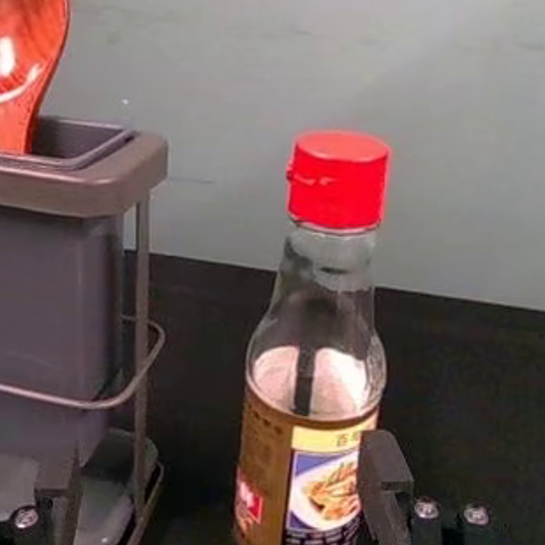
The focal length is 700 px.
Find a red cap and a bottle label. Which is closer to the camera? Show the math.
Red cap: pixel (339, 168), depth: about 19.7 cm
Bottle label: pixel (297, 477), depth: about 22.6 cm
Comparison: 19.7 < 22.6
Answer: red cap
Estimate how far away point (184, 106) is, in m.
0.791
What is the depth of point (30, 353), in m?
0.236
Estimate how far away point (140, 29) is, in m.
0.773
